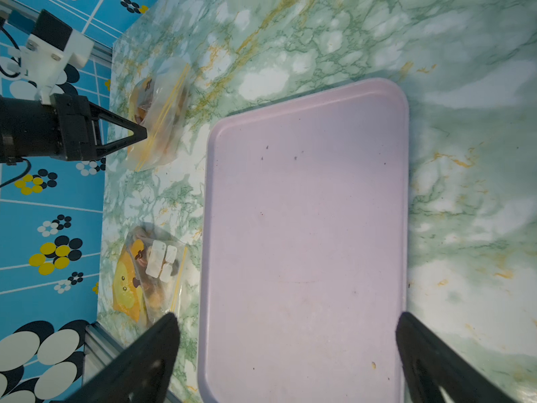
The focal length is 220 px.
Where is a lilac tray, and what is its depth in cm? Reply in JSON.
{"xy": [305, 265], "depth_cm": 24.2}
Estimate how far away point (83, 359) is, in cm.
63.0
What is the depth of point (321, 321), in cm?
23.0
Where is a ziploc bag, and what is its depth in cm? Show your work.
Pixel: (146, 283)
Edges: (140, 327), (157, 230)
Apparent span = √((157 − 140)² + (327 − 230)²) = 98 px
Physical span ≈ 17.3 cm
Depth = focal length × physical span ÷ apparent span = 220 × 17.3 ÷ 98 = 38.8 cm
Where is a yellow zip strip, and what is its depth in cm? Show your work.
Pixel: (185, 73)
Edges: (136, 171), (188, 64)
Apparent span = √((188 − 136)² + (171 − 64)²) = 119 px
Physical span ≈ 22.8 cm
Depth = focal length × physical span ÷ apparent span = 220 × 22.8 ÷ 119 = 42.2 cm
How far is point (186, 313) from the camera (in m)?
0.352
